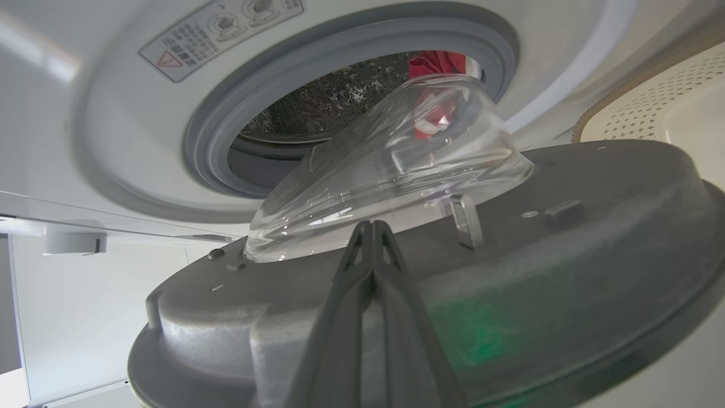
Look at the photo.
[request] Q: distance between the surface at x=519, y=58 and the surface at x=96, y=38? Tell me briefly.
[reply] That's roughly 26.0 cm.
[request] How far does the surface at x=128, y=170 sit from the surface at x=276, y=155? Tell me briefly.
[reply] 20.5 cm
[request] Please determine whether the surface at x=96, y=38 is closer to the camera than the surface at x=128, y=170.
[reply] yes
